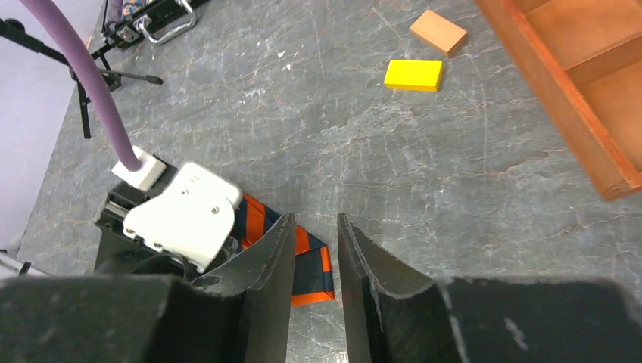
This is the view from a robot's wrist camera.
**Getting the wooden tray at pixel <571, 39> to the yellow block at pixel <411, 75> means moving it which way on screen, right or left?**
left

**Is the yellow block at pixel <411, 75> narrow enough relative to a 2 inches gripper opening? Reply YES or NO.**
YES

